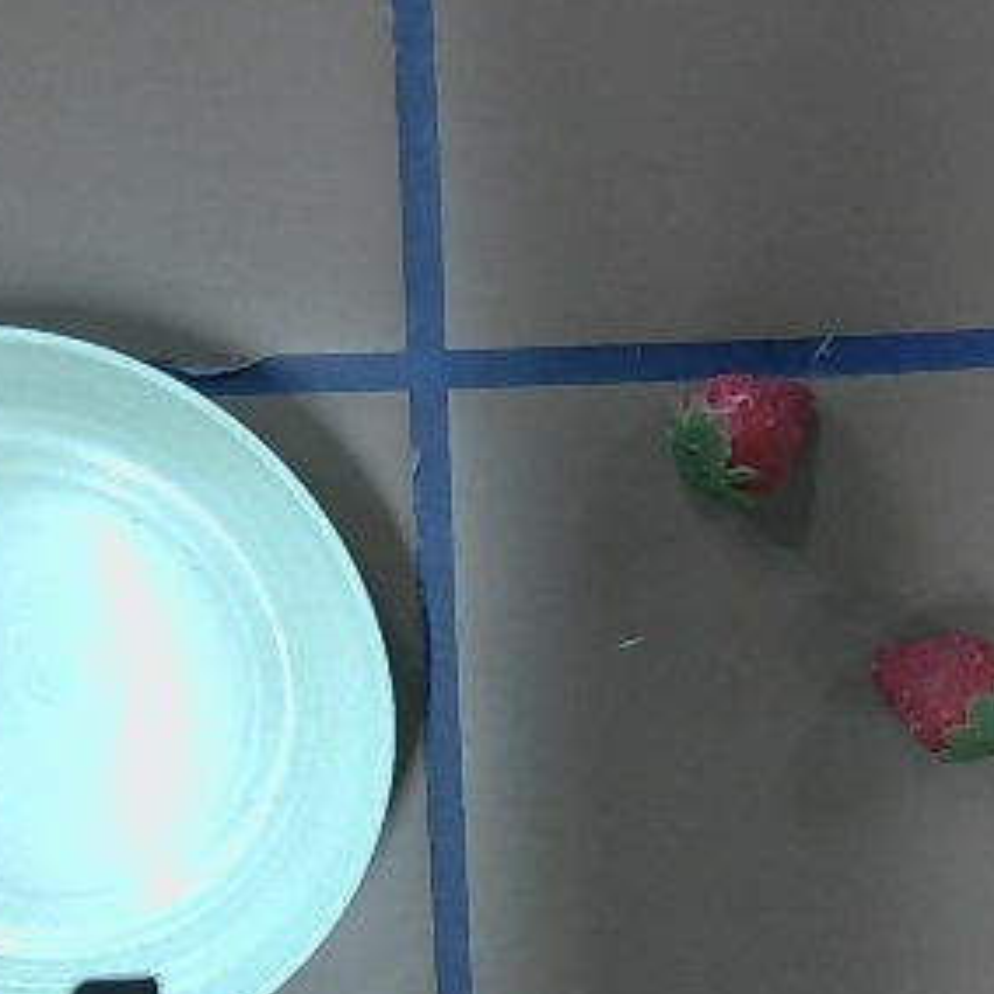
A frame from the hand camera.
How wide is the strawberry located at (x=743, y=432), for grasping purposes in metres? Number only.
0.031
Estimate the distance from the camera to the strawberry located at (x=743, y=432). In metres, please. Number only.
0.383
Estimate depth: the plate located at (x=5, y=677). In metres, please. Number only.
0.428
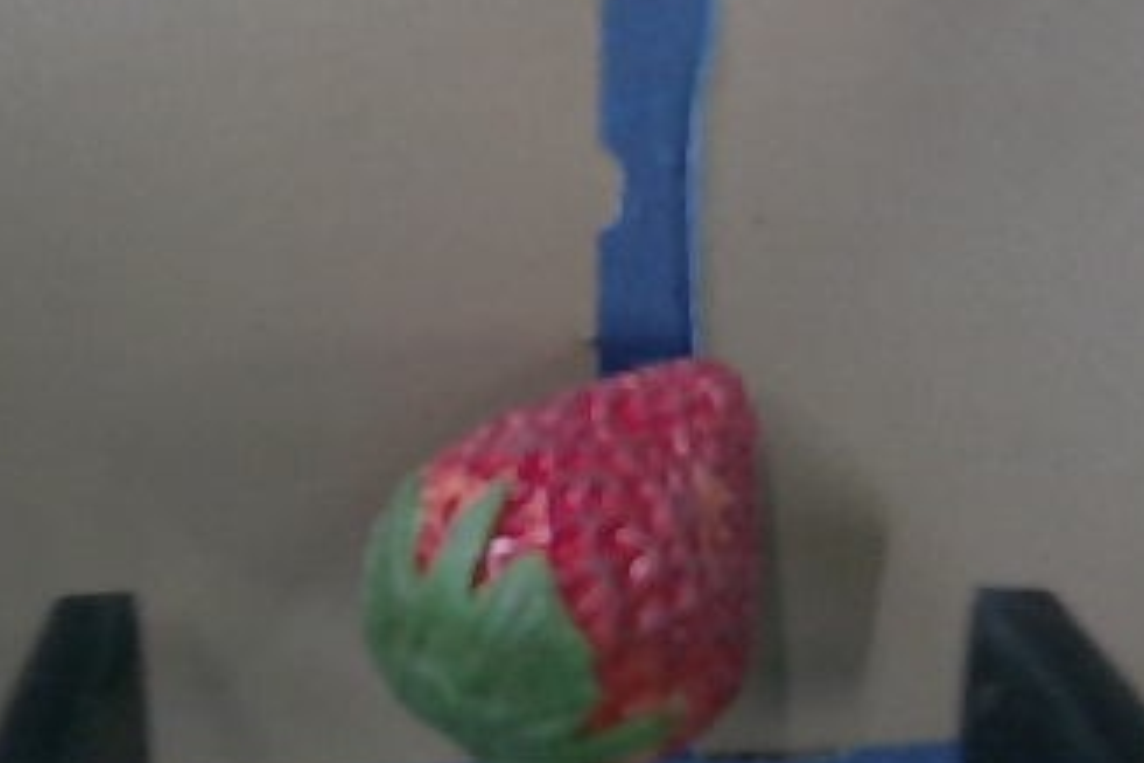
Estimate the distance from the camera to the strawberry located at (x=565, y=575). In metres, please. Number only.
0.130
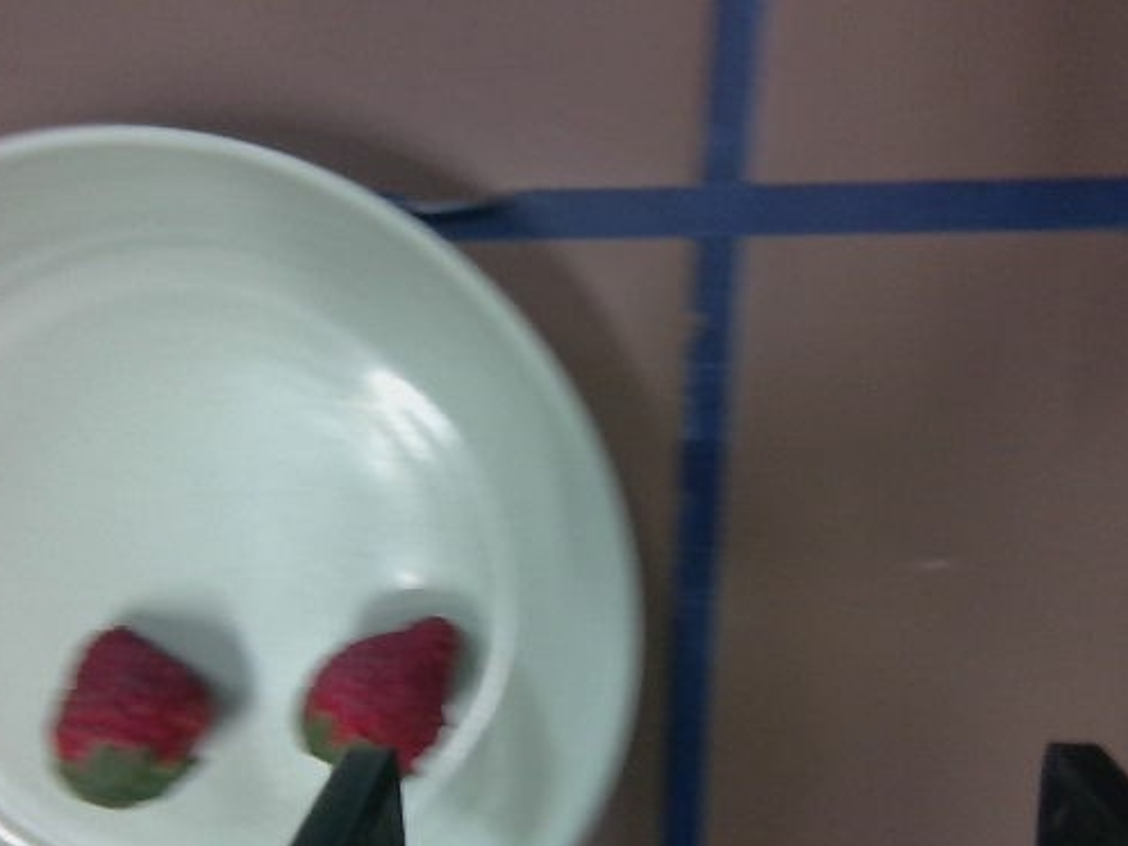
Estimate the distance from the camera to the plate located at (x=221, y=410). In metres, please. Number only.
0.218
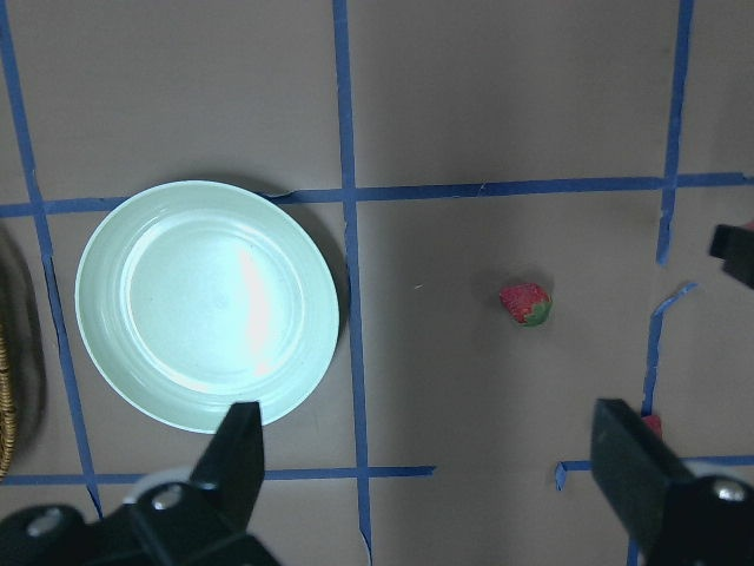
Estimate the distance from the camera to the plate located at (x=207, y=301). In metres, please. Number only.
0.428
